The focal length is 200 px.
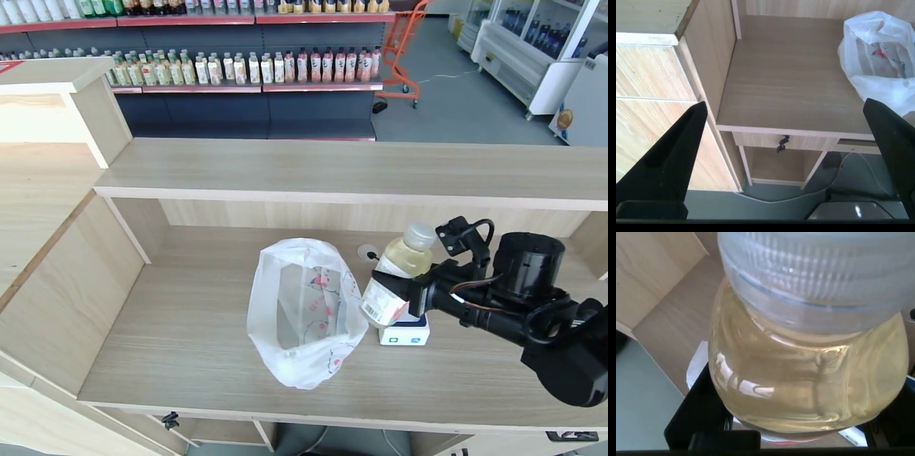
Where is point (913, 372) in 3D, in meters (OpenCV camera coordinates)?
(0.230, 0.045, 0.307)

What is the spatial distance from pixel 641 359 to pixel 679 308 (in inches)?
47.78

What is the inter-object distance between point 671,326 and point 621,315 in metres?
0.15

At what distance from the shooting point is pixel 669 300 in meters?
0.61

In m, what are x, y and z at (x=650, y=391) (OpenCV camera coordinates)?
(-0.770, 0.320, 1.384)

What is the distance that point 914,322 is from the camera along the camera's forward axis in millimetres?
343

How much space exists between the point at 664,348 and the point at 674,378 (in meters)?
0.10

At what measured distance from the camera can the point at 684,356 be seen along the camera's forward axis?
0.48 m

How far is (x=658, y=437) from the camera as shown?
1201mm

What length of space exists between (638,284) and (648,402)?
1038mm

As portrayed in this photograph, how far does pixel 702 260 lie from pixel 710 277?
9.5 centimetres

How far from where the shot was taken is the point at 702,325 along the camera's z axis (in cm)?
51.5

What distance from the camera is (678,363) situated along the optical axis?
0.48m

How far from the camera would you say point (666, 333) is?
54.5cm

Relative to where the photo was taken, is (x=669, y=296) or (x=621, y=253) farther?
(x=669, y=296)

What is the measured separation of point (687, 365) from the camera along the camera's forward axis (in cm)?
46.9

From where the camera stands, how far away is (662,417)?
1.26 metres

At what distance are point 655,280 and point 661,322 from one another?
0.410 feet

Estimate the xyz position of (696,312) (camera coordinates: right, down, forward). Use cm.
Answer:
(-18.2, -8.4, 54.6)

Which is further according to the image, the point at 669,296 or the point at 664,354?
the point at 669,296
